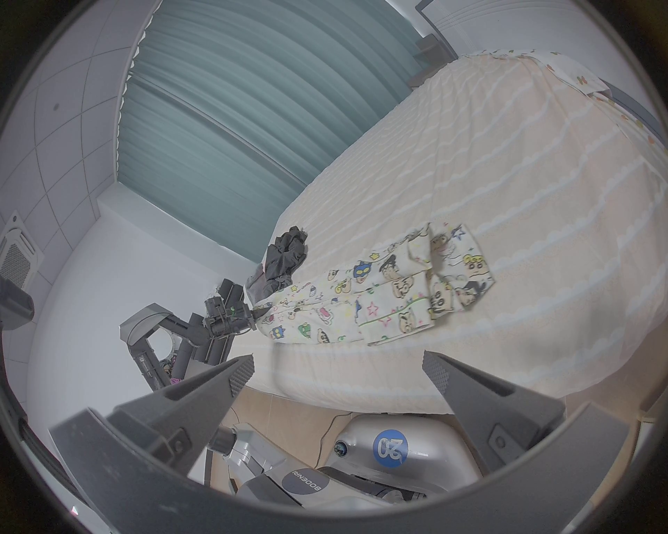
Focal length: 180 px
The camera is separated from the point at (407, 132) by 591mm.
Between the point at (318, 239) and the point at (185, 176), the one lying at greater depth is the point at (185, 176).
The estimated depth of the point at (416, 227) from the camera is 362mm.
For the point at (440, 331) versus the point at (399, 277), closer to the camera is the point at (440, 331).
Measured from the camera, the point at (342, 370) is 332mm away.
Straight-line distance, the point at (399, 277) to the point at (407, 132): 663mm.
